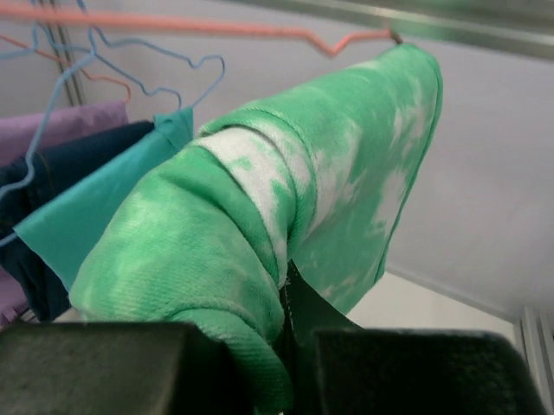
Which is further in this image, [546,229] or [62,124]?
[546,229]

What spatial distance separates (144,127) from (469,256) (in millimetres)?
611

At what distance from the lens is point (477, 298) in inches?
26.32

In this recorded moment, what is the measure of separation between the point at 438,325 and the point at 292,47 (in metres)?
0.557

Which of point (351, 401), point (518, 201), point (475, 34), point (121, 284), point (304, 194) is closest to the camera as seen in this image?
point (351, 401)

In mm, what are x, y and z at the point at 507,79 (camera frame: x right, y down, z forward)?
(322, -182, 467)

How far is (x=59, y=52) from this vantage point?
79.1 cm

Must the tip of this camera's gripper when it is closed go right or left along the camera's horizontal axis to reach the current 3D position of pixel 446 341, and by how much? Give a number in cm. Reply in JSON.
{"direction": "right", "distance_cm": 2.0}

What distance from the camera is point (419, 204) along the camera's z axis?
2.045ft

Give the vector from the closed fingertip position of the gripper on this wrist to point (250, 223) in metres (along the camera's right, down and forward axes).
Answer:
(-0.003, -0.017, -0.065)

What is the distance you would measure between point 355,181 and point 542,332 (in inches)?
25.72

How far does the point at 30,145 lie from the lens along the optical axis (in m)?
0.451

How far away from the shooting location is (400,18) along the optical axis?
0.660ft

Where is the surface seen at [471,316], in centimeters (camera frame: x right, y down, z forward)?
(36.8, 20.0, 63.5)

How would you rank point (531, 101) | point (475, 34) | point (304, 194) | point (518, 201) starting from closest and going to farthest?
point (304, 194), point (475, 34), point (531, 101), point (518, 201)

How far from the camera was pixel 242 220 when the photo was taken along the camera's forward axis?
0.275 feet

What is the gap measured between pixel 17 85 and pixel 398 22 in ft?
2.852

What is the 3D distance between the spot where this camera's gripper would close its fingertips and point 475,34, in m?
0.171

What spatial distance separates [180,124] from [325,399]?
0.488 meters

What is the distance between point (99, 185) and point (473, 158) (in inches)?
21.48

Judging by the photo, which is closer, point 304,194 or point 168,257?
point 168,257

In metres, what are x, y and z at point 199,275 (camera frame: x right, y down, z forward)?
(-0.015, 0.013, 0.066)

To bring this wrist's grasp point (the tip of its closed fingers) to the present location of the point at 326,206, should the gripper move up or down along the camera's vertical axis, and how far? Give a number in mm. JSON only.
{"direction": "up", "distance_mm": 22}

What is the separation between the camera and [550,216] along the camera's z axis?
53.6 cm

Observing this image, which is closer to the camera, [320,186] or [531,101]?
[320,186]

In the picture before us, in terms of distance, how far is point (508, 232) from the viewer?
577 mm

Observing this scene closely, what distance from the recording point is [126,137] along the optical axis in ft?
1.536
